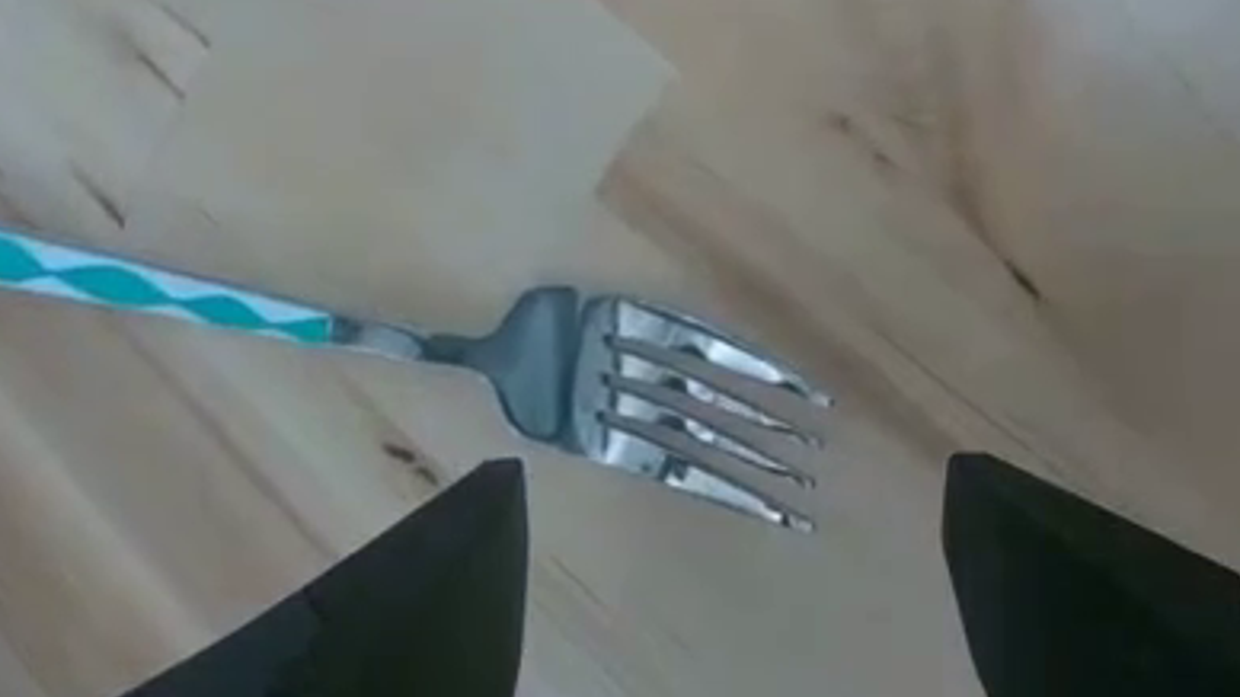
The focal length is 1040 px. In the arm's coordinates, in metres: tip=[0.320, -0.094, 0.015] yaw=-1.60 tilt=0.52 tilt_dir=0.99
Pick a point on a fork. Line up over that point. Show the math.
Fork: pixel (631, 388)
Where the gripper would land: (810, 445)
Offset right in the image ≈ -0.025 m
Offset up in the image ≈ 0.005 m
Image right, in the arm's axes = (cos(yaw), sin(yaw)) = (cos(-1.60), sin(-1.60)) = (-0.029, -1.000)
Image up, in the arm's axes = (-sin(yaw), cos(yaw)) = (1.000, -0.029)
Move = offset right × image right + offset up × image up = -0.025 × (-0.029, -1.000) + 0.005 × (1.000, -0.029) = (0.006, 0.025) m
New position = tip + move = (0.320, -0.094) + (0.006, 0.025) = (0.326, -0.069) m
Distance to move = √(0.006² + 0.025²) = 0.026 m
Already lined up (within 0.02 m)? 0.026 ≥ 0.02, so no
